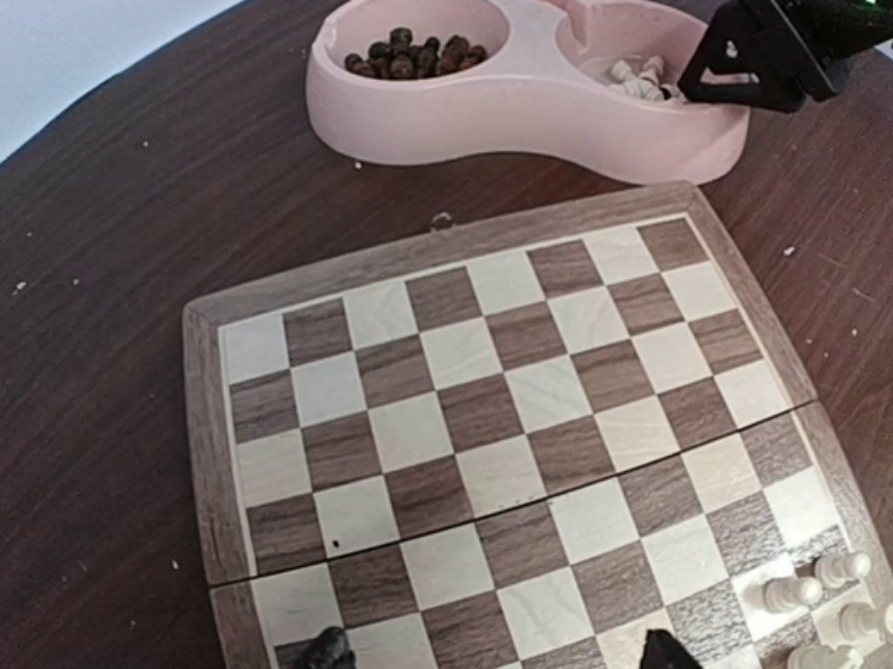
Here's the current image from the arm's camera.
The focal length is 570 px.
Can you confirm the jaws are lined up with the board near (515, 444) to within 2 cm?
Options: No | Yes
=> No
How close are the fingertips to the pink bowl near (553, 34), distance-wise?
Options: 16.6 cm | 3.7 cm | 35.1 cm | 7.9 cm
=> 35.1 cm
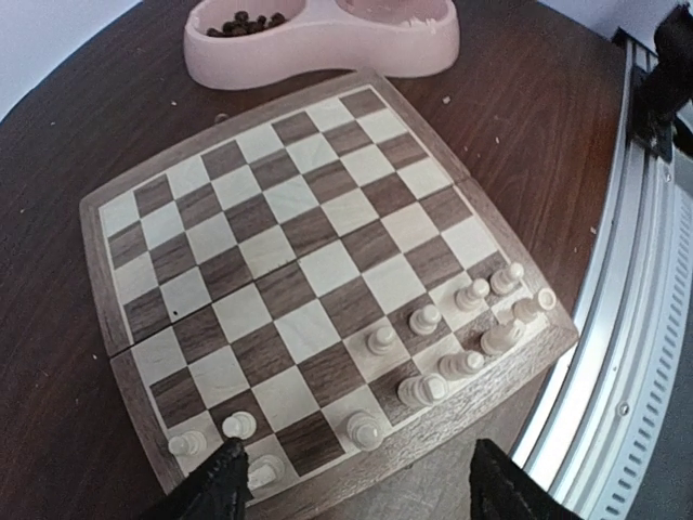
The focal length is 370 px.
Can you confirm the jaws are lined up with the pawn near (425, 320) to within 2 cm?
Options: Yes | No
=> No
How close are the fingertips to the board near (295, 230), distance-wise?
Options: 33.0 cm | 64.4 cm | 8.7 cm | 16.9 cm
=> 16.9 cm
